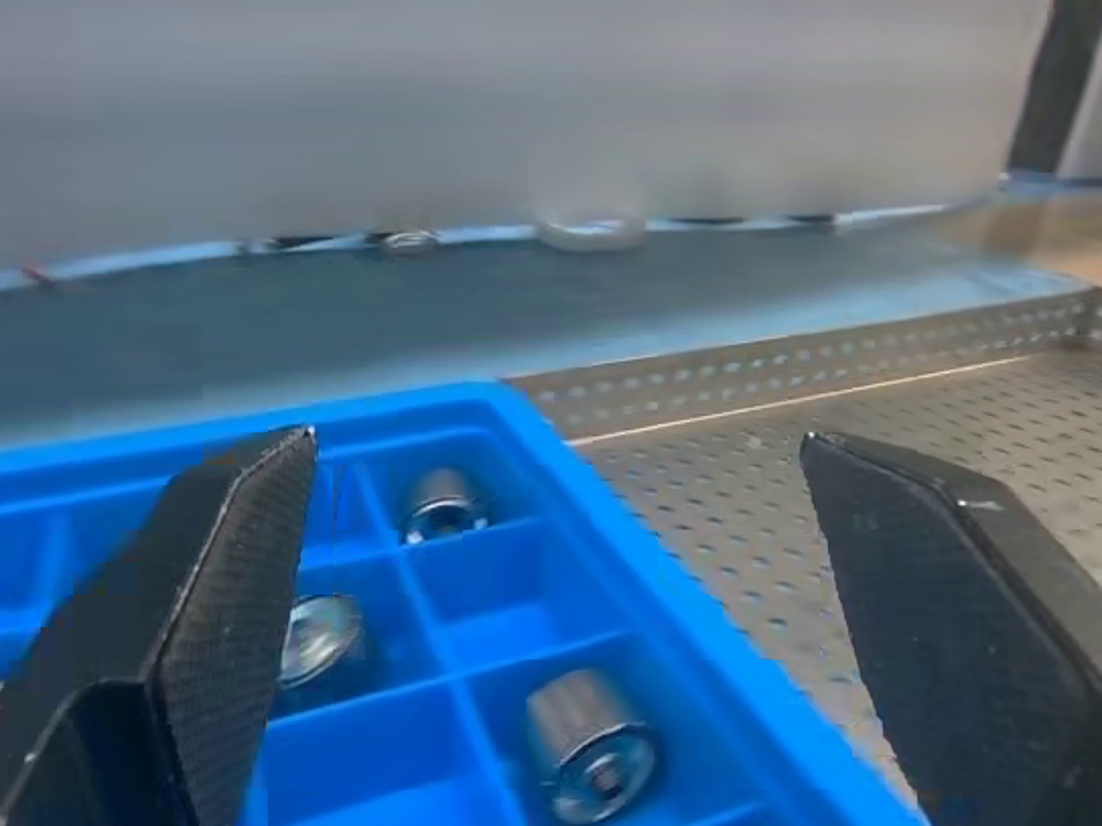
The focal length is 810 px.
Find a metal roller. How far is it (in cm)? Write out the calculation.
Position in the image: (595, 753)
Endpoints: (536, 765), (647, 723)
Size in the image = √((647 − 536)² + (765 − 723)²) = 119 px
True size ≈ 2.9 cm
Depth = focal length × true size ÷ size in the image = 810 × 2.9 ÷ 119 = 19.7 cm
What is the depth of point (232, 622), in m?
0.075
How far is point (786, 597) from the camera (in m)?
0.280
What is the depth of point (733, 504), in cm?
33.6
